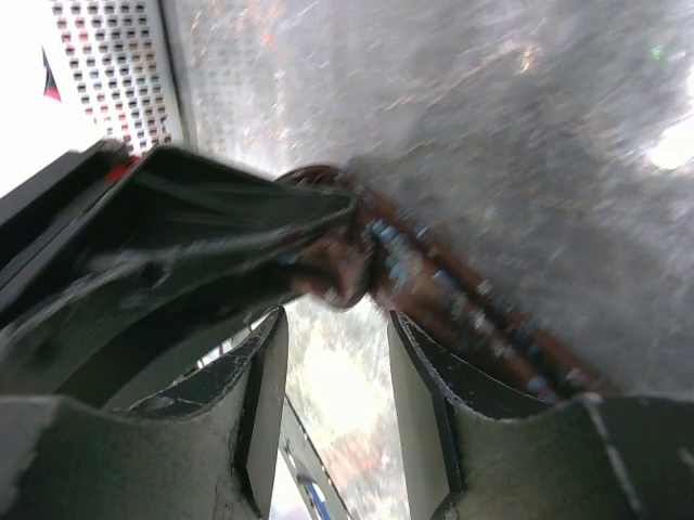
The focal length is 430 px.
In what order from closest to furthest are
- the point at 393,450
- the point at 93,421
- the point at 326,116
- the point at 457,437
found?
the point at 93,421 < the point at 457,437 < the point at 326,116 < the point at 393,450

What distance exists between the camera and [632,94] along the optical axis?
7.8 cm

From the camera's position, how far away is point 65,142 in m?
0.419

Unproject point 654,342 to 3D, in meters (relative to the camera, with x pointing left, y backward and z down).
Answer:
(-0.064, -0.087, 0.017)

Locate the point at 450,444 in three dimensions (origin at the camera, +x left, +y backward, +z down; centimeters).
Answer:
(-1.6, -6.4, 2.8)

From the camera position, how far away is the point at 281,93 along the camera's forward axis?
0.218 m

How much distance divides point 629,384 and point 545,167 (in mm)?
52

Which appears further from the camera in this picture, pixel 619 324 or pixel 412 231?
pixel 412 231

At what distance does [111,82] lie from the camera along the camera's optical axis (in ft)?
1.351

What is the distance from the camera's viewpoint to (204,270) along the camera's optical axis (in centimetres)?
13.5

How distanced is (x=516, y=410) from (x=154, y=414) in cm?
5.7

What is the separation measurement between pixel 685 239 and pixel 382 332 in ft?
0.422

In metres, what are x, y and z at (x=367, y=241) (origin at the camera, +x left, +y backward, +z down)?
(-0.008, -0.160, -0.007)

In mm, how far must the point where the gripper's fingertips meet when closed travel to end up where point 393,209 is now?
45

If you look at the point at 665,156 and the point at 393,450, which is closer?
the point at 665,156

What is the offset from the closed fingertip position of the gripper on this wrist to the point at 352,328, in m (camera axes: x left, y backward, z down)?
(-0.006, -0.070, 0.014)

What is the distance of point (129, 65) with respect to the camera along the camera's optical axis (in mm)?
410

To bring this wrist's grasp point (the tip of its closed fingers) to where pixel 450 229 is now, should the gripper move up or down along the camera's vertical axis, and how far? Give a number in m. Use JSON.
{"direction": "up", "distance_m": 0.031}

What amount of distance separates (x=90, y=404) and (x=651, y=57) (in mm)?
154

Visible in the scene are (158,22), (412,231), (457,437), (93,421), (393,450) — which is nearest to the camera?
(93,421)

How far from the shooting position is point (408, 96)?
133mm

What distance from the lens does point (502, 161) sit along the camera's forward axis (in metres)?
0.108

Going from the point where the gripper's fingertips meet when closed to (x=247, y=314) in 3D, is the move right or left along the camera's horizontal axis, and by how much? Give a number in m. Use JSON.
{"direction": "left", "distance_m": 0.035}

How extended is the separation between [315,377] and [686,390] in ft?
0.785

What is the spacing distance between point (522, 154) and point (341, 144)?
0.091 metres

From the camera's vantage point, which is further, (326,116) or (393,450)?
(393,450)

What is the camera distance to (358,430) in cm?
25.3
